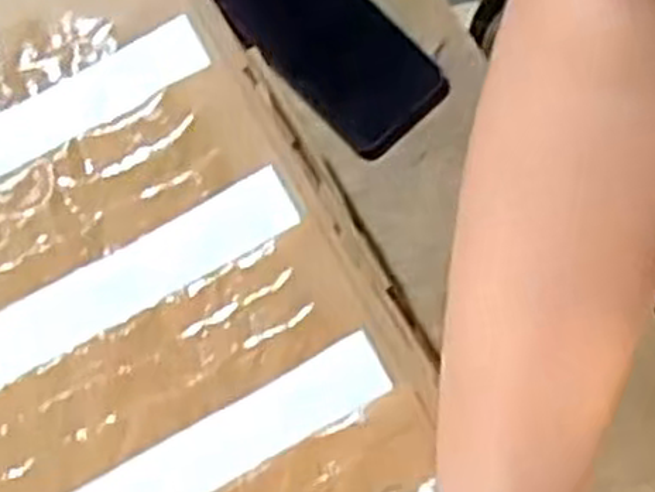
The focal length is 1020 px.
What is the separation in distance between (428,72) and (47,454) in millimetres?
351

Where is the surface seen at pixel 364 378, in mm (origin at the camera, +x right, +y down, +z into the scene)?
(16, 56, 433)

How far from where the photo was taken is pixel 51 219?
456 mm

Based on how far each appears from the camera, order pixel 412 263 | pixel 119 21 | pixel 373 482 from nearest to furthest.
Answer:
1. pixel 373 482
2. pixel 119 21
3. pixel 412 263

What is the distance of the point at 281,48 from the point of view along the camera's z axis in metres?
0.665

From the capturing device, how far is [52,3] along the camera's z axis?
1.585 ft

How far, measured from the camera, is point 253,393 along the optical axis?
43.4 cm

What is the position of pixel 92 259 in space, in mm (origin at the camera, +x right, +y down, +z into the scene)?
(-103, 6, 451)

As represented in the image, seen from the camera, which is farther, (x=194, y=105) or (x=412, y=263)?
(x=412, y=263)

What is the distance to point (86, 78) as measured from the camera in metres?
0.473

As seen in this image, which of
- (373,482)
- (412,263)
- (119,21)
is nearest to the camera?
(373,482)

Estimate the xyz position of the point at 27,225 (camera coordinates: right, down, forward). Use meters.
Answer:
(-0.133, -0.009, 0.457)

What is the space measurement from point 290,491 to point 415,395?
0.066m

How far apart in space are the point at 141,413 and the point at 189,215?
89 millimetres

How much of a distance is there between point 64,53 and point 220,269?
0.420 ft

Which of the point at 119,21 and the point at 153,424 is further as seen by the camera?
the point at 119,21

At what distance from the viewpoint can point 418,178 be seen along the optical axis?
643 mm

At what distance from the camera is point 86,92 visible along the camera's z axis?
0.472m

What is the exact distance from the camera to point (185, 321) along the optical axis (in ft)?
1.462

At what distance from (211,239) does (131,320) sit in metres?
0.049

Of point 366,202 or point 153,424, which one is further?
point 366,202

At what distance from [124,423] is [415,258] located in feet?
0.831

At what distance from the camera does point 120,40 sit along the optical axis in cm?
48.2
